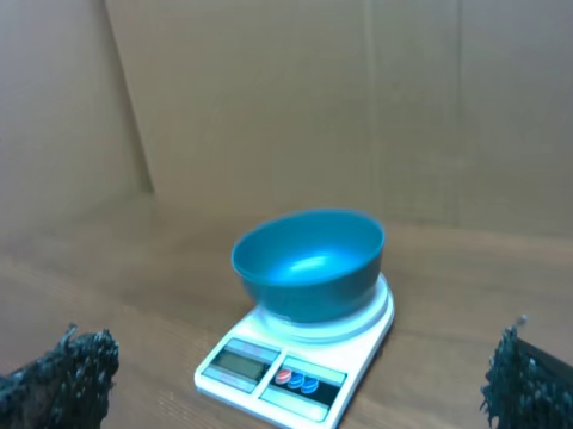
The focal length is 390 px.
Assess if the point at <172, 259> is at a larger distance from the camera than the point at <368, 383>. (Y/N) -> Y
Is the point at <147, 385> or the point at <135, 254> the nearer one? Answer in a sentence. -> Between the point at <147, 385> and the point at <135, 254>, the lens is nearest to the point at <147, 385>.
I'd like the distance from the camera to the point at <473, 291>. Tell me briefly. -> The point at <473, 291> is at a depth of 45.9 cm.
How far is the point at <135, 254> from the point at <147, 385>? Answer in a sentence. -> The actual distance between the point at <135, 254> and the point at <147, 385> is close to 36.2 cm.
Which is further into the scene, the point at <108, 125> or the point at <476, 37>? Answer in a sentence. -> Of the point at <108, 125> and the point at <476, 37>, the one with the larger depth is the point at <108, 125>.
